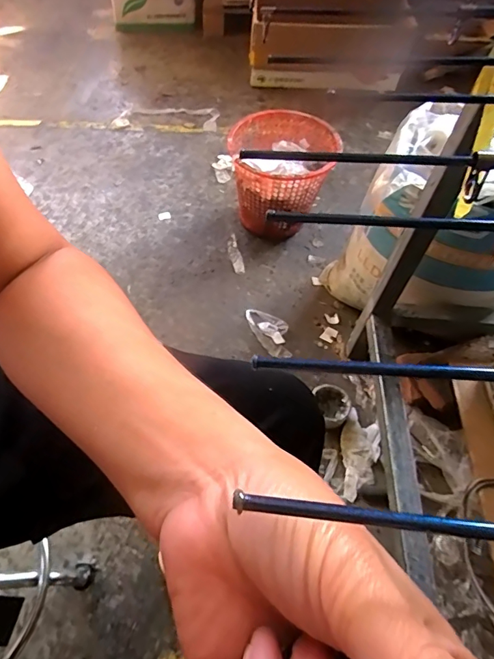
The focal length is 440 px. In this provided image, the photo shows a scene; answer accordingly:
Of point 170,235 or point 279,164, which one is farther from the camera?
point 170,235

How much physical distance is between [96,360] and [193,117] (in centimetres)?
152.1

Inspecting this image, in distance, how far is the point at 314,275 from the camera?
1.165 meters

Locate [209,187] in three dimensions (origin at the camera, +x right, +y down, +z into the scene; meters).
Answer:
(-0.121, -0.448, 1.333)

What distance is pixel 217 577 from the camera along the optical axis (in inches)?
5.70

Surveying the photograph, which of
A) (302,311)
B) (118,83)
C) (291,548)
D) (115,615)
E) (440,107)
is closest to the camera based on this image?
(291,548)

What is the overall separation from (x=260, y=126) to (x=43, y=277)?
1.081 meters

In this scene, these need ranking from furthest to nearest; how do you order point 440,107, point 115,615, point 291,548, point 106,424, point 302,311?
point 302,311 > point 440,107 > point 115,615 > point 106,424 > point 291,548

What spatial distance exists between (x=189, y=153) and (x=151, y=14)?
2.934ft

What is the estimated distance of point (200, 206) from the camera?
130.0cm

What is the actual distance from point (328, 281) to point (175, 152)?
0.709m

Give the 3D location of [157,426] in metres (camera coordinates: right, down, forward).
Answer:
(-0.038, 0.040, 0.183)

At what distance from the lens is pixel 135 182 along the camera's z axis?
51.30 inches

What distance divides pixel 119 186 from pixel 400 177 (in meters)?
0.850

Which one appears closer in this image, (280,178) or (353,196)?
(280,178)

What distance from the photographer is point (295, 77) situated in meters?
1.493

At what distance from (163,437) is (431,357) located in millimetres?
892

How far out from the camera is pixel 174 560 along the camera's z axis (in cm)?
15.1

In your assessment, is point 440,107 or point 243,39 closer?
point 440,107

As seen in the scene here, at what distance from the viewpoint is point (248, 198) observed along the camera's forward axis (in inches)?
44.60

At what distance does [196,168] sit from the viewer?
138.0cm

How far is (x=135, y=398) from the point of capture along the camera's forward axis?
0.636ft

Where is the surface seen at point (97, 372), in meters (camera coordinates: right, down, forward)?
(-0.073, 0.020, 0.209)
